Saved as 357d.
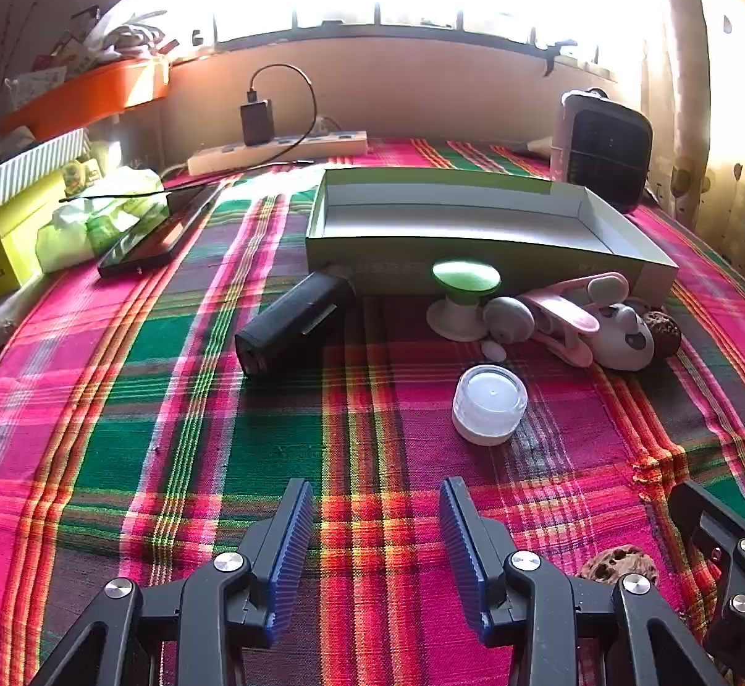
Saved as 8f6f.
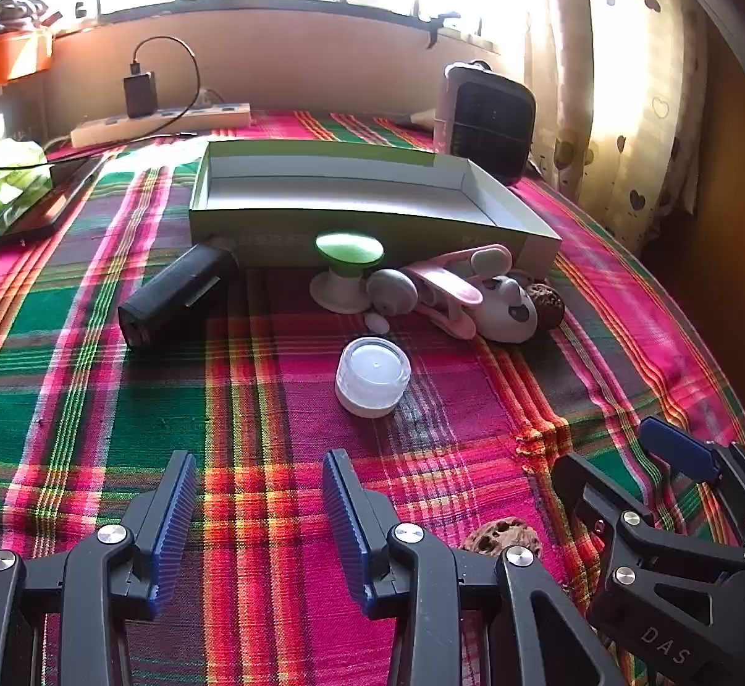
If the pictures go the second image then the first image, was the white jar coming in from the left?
yes
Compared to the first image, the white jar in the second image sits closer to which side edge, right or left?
left
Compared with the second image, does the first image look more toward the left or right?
left
